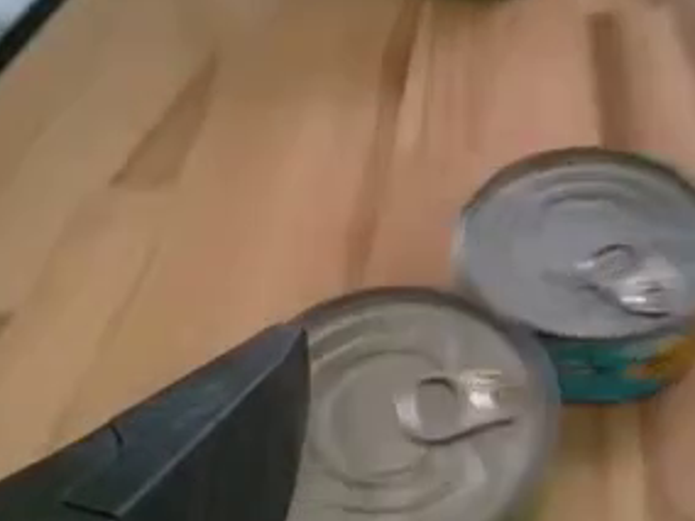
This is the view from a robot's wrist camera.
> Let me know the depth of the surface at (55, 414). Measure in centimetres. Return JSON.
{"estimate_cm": 27.2}
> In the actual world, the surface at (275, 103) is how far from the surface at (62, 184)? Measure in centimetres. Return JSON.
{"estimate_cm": 10.0}
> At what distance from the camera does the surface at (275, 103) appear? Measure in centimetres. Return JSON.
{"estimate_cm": 38.3}
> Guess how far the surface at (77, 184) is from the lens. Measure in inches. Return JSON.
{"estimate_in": 14.3}
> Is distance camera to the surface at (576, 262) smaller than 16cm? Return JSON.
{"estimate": false}
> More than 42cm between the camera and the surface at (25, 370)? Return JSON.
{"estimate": false}
